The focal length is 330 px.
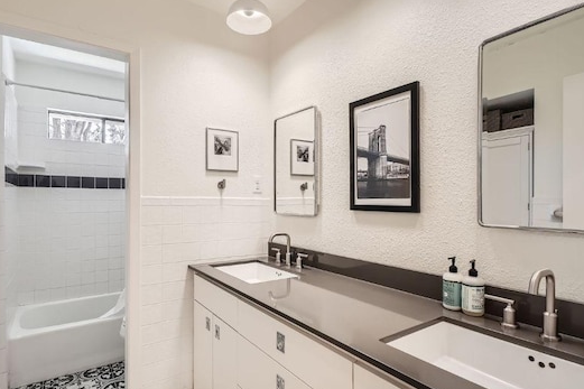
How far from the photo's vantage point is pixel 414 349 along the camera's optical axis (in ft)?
3.43

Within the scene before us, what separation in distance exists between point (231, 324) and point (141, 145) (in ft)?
3.83

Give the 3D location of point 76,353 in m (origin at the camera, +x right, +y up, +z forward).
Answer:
(-1.63, -1.21, 2.46)

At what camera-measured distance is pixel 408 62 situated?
1.53 metres

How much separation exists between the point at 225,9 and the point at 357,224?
5.53 feet

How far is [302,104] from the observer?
2172 millimetres

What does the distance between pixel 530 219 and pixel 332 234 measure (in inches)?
40.1

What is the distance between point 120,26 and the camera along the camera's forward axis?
195 cm

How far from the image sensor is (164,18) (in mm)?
2086

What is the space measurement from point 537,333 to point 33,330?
10.0ft

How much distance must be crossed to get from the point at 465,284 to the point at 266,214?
4.96ft

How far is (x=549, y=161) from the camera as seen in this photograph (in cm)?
106

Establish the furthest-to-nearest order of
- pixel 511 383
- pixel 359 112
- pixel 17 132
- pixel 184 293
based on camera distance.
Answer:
pixel 17 132 > pixel 184 293 > pixel 359 112 > pixel 511 383

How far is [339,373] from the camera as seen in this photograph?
96 centimetres

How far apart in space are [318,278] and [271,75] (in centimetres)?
153

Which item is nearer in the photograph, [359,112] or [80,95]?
[359,112]

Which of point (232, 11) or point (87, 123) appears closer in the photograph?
point (232, 11)

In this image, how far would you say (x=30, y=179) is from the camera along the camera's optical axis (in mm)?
3025

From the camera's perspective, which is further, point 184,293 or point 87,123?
point 87,123

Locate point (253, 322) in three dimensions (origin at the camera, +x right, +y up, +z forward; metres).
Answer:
(-0.17, -0.56, 1.41)

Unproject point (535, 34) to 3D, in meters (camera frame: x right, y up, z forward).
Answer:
(0.81, 0.53, 1.11)

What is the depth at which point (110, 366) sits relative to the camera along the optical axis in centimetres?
259

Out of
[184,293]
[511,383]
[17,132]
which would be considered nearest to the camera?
[511,383]
